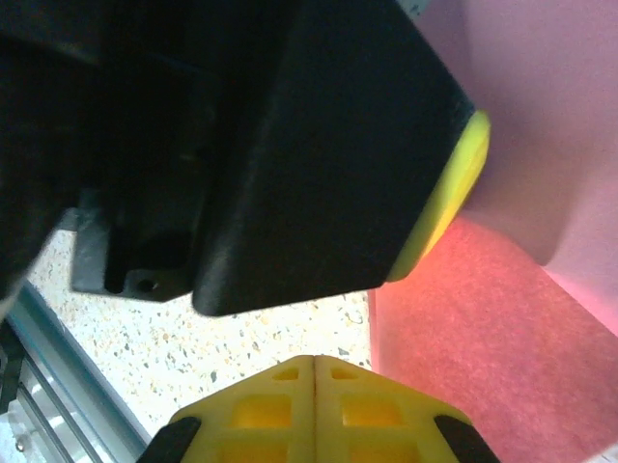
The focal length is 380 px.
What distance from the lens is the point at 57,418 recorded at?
25.1 cm

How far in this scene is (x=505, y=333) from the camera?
0.319 ft

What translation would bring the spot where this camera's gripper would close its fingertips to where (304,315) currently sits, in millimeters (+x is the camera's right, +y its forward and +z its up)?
(-3, 39, 7)

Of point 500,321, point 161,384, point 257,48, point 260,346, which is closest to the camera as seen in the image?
point 257,48

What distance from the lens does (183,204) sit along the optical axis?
6.0 cm

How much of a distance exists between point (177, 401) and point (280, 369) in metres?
0.121

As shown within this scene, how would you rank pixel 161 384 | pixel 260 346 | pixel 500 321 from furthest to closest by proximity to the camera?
1. pixel 161 384
2. pixel 260 346
3. pixel 500 321

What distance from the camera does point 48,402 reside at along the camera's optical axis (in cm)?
25.5

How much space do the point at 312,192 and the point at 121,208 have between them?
0.030 metres

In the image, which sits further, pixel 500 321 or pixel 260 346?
pixel 260 346

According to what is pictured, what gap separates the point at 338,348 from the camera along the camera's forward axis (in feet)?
0.413

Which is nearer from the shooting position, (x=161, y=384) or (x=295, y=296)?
(x=295, y=296)

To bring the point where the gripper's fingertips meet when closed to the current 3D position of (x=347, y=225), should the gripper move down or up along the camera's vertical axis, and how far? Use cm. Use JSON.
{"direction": "up", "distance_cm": 3.6}

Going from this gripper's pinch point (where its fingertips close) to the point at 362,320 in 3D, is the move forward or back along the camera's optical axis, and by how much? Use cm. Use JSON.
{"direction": "forward", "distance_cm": 2.7}

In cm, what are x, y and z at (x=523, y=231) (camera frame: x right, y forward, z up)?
(5.3, 9.3, 0.1)

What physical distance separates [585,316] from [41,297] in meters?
0.301

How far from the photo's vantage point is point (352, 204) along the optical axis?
0.203 ft

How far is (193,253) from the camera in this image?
6.5 centimetres

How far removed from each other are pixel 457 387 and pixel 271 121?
0.091 m

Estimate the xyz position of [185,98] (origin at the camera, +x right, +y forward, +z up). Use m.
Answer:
(-0.017, 0.052, 0.019)

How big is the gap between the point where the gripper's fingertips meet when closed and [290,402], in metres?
0.024

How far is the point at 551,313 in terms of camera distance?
0.302 ft

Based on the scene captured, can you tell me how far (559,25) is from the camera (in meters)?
0.085

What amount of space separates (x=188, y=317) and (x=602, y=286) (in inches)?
5.75

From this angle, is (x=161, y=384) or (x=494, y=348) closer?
(x=494, y=348)

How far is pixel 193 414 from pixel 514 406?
3.18 inches

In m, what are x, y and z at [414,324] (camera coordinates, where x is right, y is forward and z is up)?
(0.031, 0.111, -0.026)
